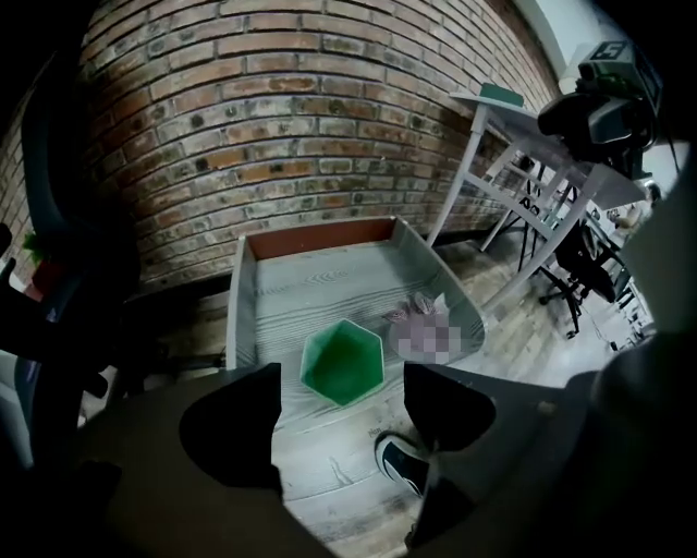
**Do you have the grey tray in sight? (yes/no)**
yes

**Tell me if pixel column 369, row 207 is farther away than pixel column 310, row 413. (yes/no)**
yes

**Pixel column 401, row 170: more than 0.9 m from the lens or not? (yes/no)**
no

